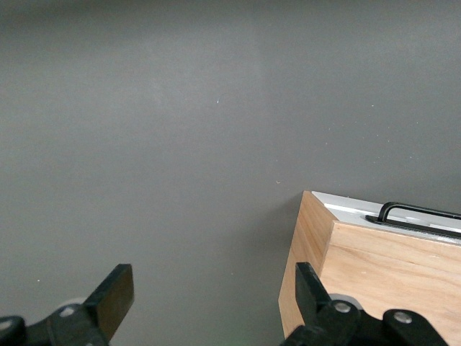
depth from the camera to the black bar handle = 41.1 centimetres
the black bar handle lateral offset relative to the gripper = Right 24.3 centimetres
